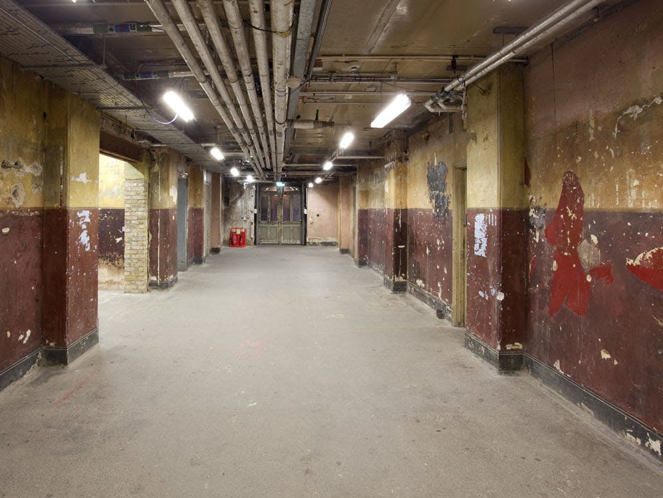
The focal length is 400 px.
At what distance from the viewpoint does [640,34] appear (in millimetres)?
2800

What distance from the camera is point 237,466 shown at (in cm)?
226

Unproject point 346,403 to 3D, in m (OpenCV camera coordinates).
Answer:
(0.10, 1.18, 3.12)

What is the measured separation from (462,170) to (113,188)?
18.7 ft

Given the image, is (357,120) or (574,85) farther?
(357,120)

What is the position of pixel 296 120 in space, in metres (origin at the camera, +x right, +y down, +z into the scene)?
(-0.55, -1.90, 5.94)

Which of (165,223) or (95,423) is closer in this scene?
(95,423)

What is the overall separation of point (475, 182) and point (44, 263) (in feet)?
14.3

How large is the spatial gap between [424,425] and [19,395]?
10.2 ft

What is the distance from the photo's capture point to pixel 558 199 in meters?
3.55

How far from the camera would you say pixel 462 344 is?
477cm

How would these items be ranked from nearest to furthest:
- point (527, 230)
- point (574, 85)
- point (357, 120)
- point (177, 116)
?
point (574, 85), point (527, 230), point (177, 116), point (357, 120)

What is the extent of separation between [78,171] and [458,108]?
4.03 meters

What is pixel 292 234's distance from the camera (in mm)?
17824

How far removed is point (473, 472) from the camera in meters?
2.39

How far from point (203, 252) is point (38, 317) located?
311 inches

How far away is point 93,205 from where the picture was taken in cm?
408

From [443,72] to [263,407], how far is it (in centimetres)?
373

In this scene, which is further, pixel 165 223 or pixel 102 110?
pixel 165 223

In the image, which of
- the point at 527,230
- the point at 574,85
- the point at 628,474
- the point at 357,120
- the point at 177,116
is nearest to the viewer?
the point at 628,474

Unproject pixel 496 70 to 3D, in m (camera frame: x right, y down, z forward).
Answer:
(1.47, -1.63, 3.92)

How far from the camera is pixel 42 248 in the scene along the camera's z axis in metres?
3.54

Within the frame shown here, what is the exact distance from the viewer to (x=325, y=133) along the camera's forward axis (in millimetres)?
7835
